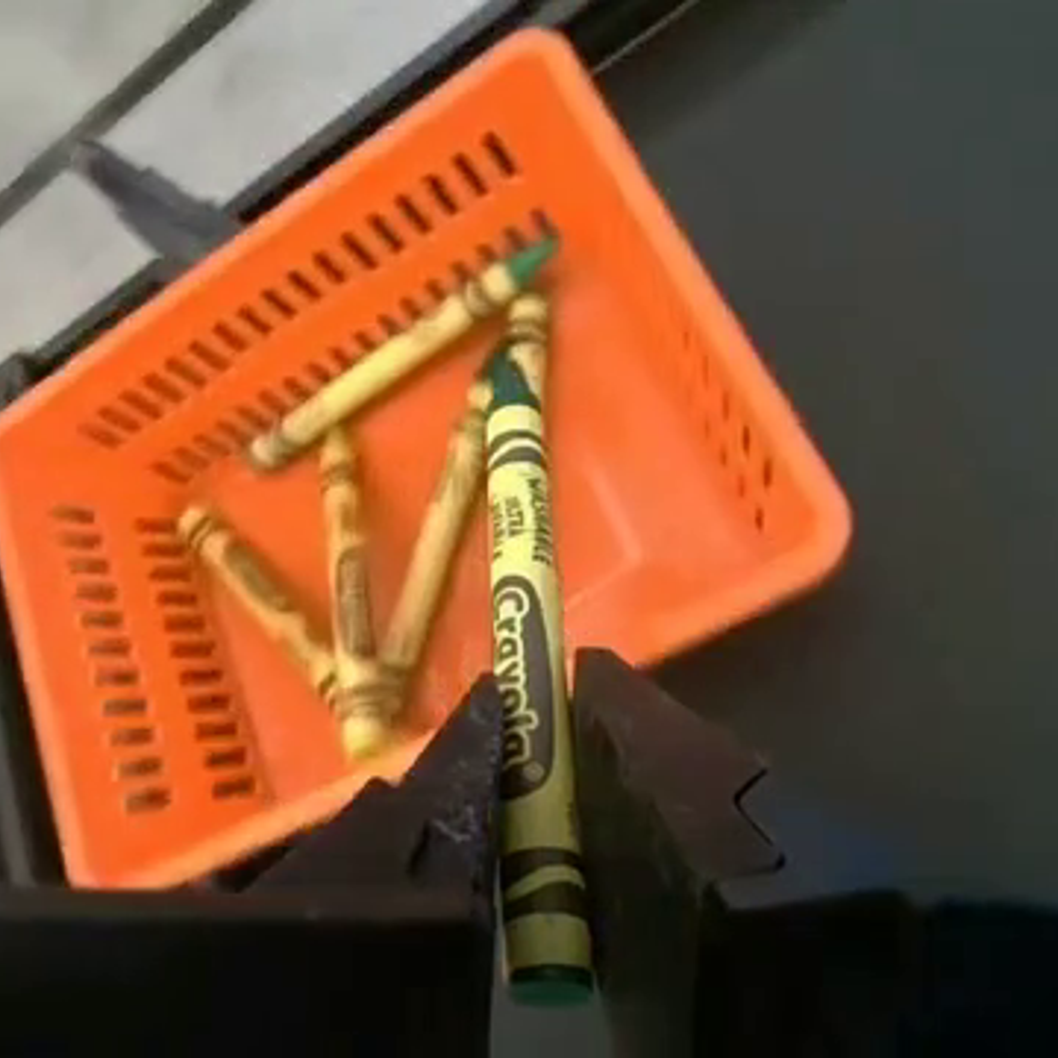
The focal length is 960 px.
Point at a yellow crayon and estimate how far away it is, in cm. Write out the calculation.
Position in the image: (501, 280)
Endpoints: (254, 461), (554, 243)
Apparent size = √((554 - 254)² + (461 - 243)²) = 371 px
True size ≈ 8.8 cm
Distance = focal length · true size / apparent size = 960 · 8.8 / 371 = 22.8 cm
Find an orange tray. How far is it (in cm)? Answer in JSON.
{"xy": [195, 762], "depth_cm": 21.0}
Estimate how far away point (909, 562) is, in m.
0.175
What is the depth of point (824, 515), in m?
0.131
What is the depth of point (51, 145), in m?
1.630
